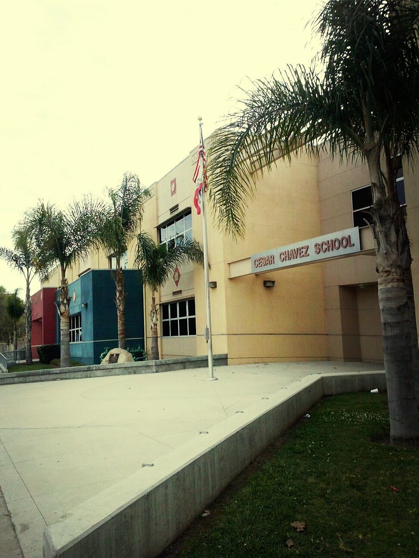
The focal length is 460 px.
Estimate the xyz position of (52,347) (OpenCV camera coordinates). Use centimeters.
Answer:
(-1100, 482, 3238)

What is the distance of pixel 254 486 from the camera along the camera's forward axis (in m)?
4.83

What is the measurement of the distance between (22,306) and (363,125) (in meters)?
46.8

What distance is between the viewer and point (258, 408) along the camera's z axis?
6488mm

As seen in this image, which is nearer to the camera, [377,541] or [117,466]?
[377,541]

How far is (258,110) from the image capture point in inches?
289

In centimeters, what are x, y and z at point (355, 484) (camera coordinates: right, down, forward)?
(149, 210, 470)

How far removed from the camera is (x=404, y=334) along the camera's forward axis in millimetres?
5891

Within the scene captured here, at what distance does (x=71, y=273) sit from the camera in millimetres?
42062

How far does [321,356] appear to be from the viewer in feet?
61.1

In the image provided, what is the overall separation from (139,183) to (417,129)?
15.0m

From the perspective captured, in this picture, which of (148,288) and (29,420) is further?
(148,288)

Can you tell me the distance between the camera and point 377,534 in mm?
3740

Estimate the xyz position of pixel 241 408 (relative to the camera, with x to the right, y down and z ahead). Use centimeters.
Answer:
(57, 234, 831)

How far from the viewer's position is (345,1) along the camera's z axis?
6246 millimetres

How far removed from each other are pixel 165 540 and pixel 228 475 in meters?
1.40

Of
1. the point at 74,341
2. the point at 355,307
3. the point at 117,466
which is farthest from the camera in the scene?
the point at 74,341

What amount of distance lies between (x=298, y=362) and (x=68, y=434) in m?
11.6

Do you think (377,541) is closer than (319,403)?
Yes

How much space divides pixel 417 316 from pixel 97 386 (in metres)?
9.02

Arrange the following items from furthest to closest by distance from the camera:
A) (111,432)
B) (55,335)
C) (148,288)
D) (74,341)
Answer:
(55,335)
(74,341)
(148,288)
(111,432)

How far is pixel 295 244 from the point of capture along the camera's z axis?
1477cm

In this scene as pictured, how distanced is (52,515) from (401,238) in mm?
5185
